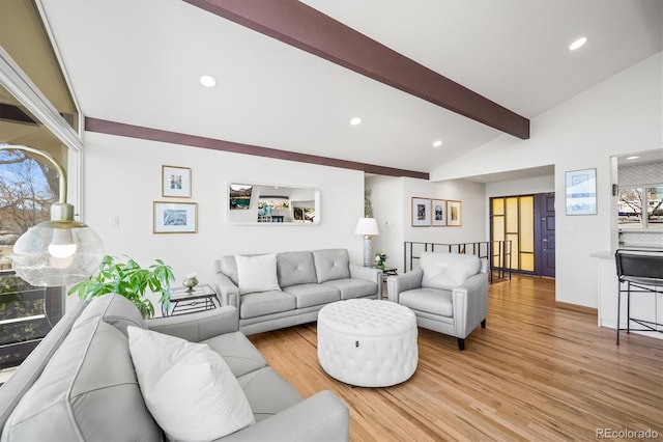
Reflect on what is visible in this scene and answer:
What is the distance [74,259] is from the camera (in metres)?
0.98

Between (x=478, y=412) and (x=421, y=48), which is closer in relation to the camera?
(x=478, y=412)

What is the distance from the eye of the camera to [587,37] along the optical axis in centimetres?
293

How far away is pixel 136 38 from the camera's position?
2.23 meters

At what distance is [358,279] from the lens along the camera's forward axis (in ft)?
13.4

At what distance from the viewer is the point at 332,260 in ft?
13.7

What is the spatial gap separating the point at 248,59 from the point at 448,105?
2094mm

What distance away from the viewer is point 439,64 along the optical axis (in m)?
2.83

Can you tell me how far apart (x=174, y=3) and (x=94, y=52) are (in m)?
0.87

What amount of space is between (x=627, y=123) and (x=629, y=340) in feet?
8.76

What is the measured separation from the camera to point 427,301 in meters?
3.01

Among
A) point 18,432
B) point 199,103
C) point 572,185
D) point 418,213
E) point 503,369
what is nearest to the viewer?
point 18,432

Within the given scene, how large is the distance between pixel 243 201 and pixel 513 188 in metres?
6.11

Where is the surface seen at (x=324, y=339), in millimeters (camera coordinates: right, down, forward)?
(-55, 975, 2348)

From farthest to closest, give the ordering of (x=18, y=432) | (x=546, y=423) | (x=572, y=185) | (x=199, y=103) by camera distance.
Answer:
(x=572, y=185) > (x=199, y=103) > (x=546, y=423) > (x=18, y=432)

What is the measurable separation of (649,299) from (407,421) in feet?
10.6

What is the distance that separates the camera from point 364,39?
2.34 meters

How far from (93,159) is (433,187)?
225 inches

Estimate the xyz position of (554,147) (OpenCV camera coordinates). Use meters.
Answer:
(3.36, -1.10, 4.29)

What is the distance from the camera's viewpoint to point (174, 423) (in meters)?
0.90

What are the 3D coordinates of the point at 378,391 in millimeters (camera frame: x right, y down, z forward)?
(352, 1274, 2135)

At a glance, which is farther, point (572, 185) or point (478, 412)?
point (572, 185)

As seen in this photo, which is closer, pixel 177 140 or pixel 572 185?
pixel 177 140
